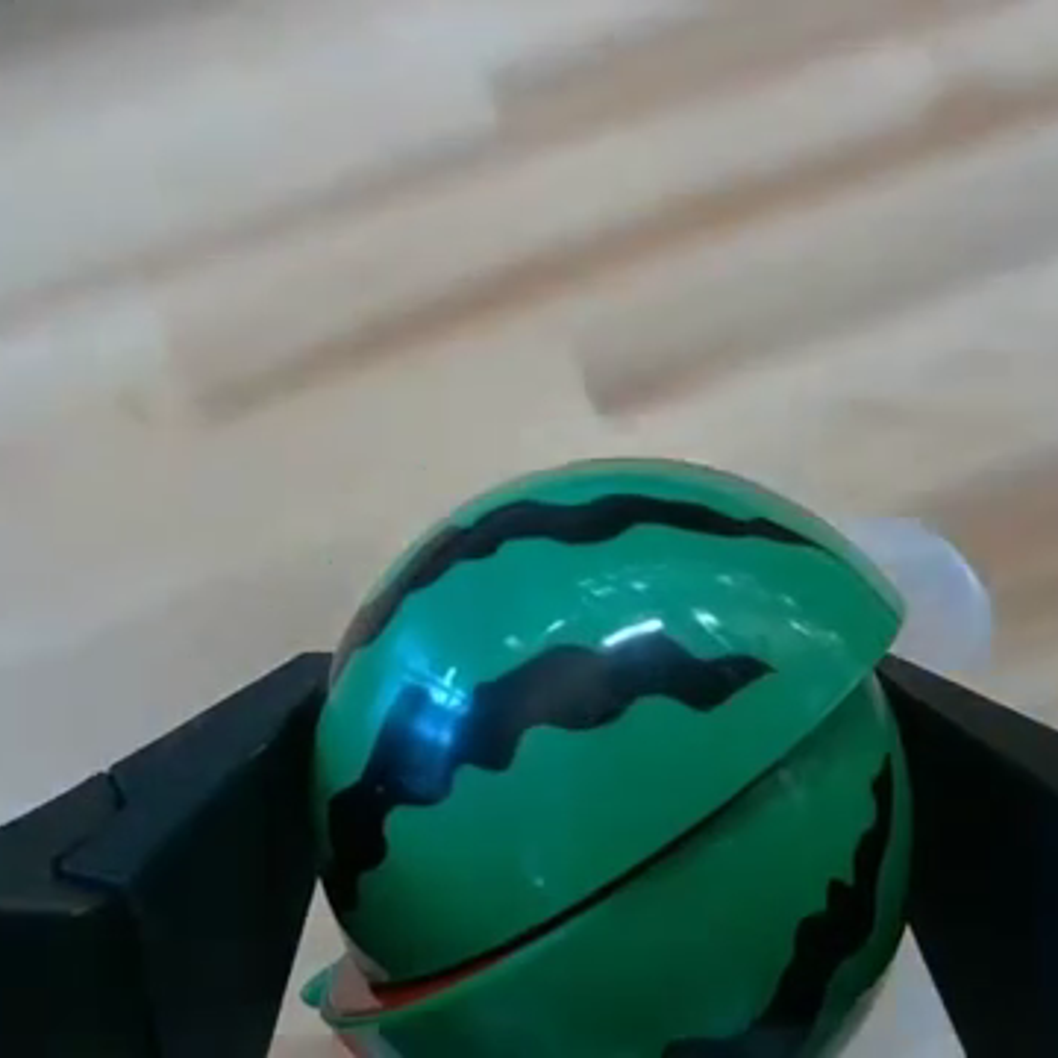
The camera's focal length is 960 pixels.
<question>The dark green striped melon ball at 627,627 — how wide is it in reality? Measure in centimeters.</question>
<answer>Looks like 3.6 centimeters.</answer>
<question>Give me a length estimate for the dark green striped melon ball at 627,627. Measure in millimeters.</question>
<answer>I'd say 55 millimeters.</answer>
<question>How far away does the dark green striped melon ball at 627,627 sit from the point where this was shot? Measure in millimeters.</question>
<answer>78 millimeters or so.</answer>
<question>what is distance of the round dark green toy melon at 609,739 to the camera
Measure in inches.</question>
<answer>3.0 inches, roughly.</answer>
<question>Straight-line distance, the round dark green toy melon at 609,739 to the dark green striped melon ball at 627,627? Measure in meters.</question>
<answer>Looks like 0.009 meters.</answer>
